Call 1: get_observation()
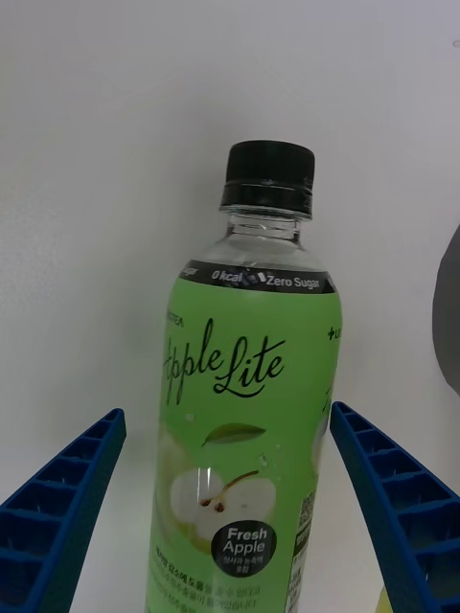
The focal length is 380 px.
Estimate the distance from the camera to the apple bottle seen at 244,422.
Approximately 0.114 m
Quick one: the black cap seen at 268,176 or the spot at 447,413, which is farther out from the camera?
The spot at 447,413
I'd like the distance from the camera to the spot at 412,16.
Approximately 0.176 m
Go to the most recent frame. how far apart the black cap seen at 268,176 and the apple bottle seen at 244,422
Approximately 0.077 m
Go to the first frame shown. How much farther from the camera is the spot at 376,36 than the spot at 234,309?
Approximately 0.061 m
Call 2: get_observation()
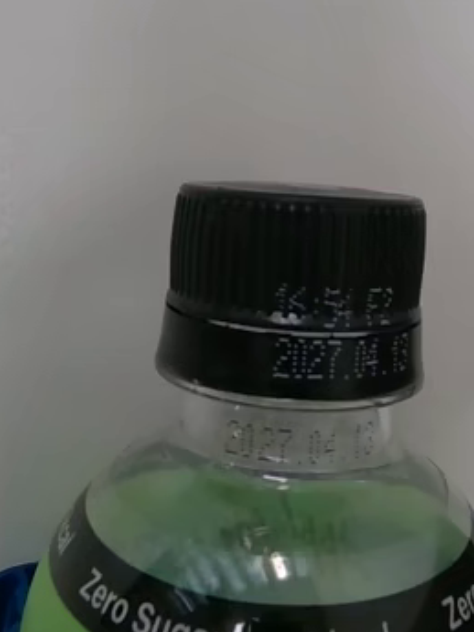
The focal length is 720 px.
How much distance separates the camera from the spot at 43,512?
Approximately 0.123 m
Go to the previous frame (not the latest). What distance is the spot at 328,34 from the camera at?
Approximately 0.163 m
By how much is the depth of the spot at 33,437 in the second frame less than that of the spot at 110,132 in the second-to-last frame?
0.022 m
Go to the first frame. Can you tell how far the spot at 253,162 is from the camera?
Approximately 0.120 m
